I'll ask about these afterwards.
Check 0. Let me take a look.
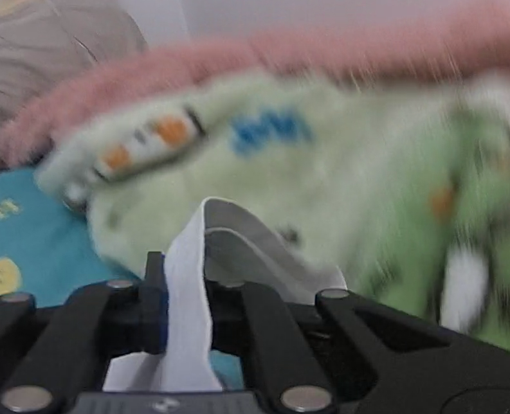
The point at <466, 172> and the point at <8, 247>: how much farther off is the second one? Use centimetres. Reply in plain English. The distance from the camera to the point at <8, 247> exceeds that to the point at <466, 172> by 24.5 cm.
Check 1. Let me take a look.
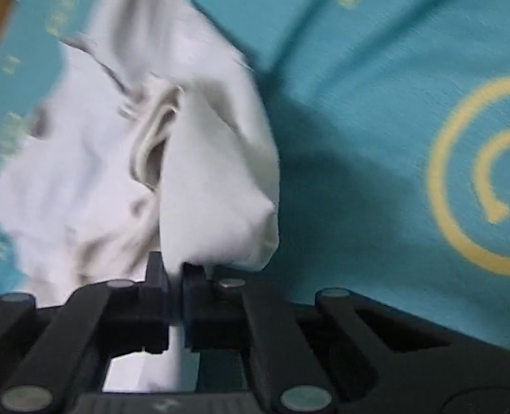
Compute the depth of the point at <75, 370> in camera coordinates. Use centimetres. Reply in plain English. Relative to the camera, the point at <75, 370> sits at a depth of 6.4 cm.
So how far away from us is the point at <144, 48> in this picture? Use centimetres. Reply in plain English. The distance between the lens and the point at <144, 48> is 33.1 cm.
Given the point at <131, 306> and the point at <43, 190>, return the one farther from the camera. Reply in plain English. Between the point at <131, 306> and the point at <43, 190>, the object deeper in the scene is the point at <43, 190>.
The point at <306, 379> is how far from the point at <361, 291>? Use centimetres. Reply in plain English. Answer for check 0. The estimated distance from the point at <306, 379> to the point at <361, 291> is 17.9 cm.
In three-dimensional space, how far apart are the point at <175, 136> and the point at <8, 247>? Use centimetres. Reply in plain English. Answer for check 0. The real-world distance between the point at <175, 136> and the point at <8, 247> is approximately 23.7 cm.
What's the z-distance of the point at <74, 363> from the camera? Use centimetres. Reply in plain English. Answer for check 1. The z-distance from the camera to the point at <74, 363> is 6.5 cm.
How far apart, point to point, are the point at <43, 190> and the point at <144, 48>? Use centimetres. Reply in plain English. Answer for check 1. Measured in 3D, the distance from the point at <43, 190> to the point at <144, 48> is 14.4 cm.
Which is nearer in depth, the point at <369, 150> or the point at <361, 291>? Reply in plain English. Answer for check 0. Of the point at <369, 150> and the point at <361, 291>, the lower depth value goes to the point at <361, 291>.
